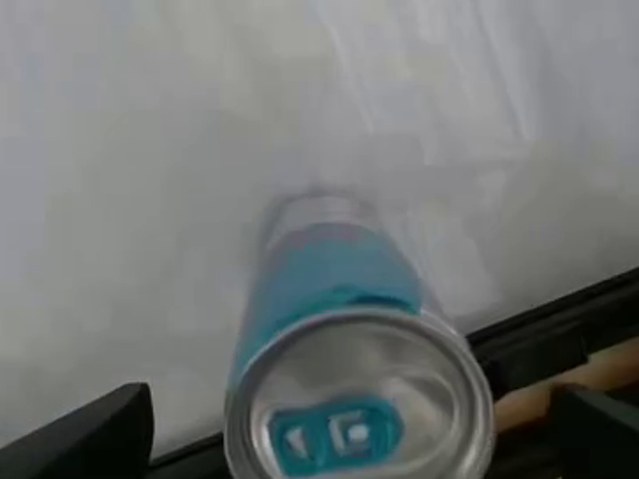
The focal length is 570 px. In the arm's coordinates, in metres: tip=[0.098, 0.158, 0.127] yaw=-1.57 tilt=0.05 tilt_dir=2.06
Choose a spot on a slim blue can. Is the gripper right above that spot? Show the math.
Slim blue can: at (352, 420)
Spot straight below the gripper: (358, 412)
Error right in the image ≈ -0.001 m
Error up in the image ≈ -0.001 m
Image right, in the arm's axes = (cos(yaw), sin(yaw)) = (cos(-1.57), sin(-1.57)) = (0.001, -1.000)
Image up, in the arm's axes = (-sin(yaw), cos(yaw)) = (1.000, 0.001)
Move = error right × image right + error up × image up = -0.001 × (0.001, -1.000) + (-0.001) × (1.000, 0.001) = (-0.001, 0.001) m
New position = tip + move = (0.098, 0.158) + (-0.001, 0.001) = (0.097, 0.159) m
Length of the move = √((-0.001)² + 0.001²) = 0.001 m
Lined up (within 0.02 m)? 0.001 < 0.02, so yes
